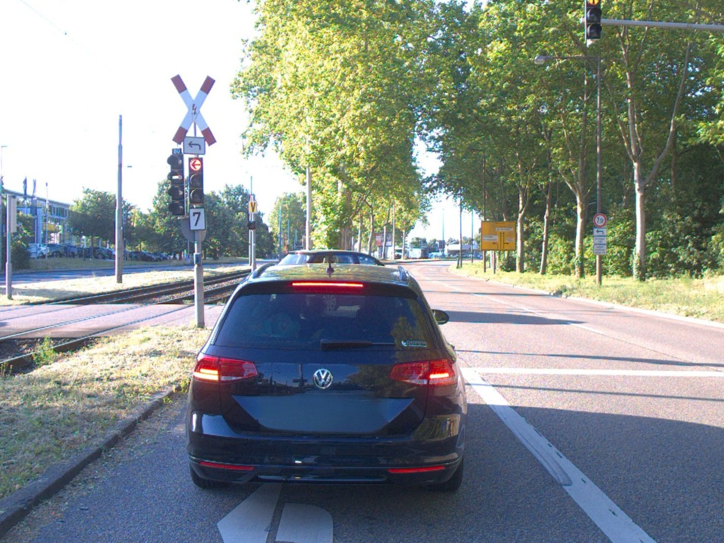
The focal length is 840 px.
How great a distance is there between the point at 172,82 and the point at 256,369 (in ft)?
38.1

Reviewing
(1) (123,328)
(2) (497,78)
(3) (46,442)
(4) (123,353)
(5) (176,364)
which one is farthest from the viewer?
(2) (497,78)

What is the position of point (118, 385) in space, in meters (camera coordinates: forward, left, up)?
(8.66, 2.48, -1.12)

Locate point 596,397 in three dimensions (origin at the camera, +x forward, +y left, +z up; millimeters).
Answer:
(9386, -2603, -1341)

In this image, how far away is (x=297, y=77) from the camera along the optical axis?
39487mm

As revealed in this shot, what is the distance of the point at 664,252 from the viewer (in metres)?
52.4

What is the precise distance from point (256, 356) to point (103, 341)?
1077 cm

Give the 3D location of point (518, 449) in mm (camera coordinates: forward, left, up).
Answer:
(6969, -1290, -1397)

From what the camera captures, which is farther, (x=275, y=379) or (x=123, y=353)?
(x=123, y=353)

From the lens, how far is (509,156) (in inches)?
3012

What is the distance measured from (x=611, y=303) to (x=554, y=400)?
22.0 m

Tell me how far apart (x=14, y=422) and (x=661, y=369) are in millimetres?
8704

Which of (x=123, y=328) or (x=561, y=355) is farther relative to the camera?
(x=123, y=328)

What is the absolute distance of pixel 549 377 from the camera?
11.0 m

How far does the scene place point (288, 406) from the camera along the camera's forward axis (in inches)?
189

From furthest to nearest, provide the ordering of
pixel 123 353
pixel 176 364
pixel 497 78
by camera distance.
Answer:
pixel 497 78 → pixel 123 353 → pixel 176 364

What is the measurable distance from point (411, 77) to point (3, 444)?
99.5ft

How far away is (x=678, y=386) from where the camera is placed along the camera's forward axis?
34.0 feet

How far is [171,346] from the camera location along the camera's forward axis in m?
12.6

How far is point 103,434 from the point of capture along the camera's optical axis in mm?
6798

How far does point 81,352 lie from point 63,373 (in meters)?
2.99

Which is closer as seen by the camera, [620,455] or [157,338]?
[620,455]

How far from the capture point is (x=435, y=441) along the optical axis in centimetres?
470
